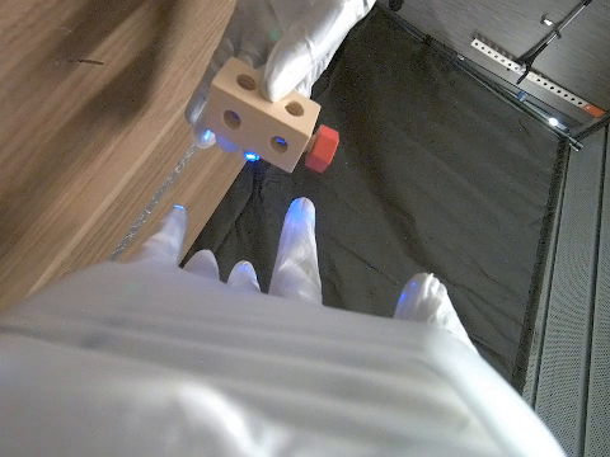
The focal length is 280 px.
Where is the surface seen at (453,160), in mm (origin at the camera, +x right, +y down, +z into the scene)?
(422, -182, 893)

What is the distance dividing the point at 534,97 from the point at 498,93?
4.548 ft

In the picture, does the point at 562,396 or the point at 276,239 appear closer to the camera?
the point at 276,239

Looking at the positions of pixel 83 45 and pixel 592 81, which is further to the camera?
pixel 592 81

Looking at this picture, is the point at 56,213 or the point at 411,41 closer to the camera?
the point at 56,213

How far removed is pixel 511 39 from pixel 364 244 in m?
1.908

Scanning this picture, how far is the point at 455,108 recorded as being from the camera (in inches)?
37.90

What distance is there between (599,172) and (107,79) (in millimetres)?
2398

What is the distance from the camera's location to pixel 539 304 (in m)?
0.818

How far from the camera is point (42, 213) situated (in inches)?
7.76

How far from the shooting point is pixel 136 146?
0.885 ft

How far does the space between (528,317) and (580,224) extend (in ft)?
3.894

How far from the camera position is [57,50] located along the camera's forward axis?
0.520ft

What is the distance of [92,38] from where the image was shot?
0.177 m

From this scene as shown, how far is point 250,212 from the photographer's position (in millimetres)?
662

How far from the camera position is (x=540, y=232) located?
91.4 cm

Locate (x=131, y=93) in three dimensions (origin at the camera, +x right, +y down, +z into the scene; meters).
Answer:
(-0.152, -0.109, 0.232)
